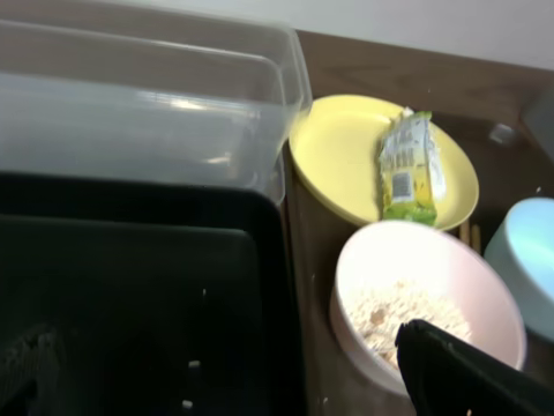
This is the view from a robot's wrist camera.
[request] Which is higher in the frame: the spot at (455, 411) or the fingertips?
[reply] the fingertips
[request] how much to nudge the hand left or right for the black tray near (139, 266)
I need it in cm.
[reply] left 6.4
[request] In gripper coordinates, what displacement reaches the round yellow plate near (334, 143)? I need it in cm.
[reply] right 11.0 / down 3.8 / forward 30.7
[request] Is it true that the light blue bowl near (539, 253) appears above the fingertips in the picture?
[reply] yes
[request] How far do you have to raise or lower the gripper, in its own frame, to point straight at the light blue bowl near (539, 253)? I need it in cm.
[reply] down 10.8
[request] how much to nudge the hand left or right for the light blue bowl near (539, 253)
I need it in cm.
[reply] right 27.7
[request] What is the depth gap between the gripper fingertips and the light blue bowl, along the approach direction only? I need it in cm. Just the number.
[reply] 20.8
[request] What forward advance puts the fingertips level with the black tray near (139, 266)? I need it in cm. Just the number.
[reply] 15.6
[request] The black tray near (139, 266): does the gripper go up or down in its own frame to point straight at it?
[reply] down
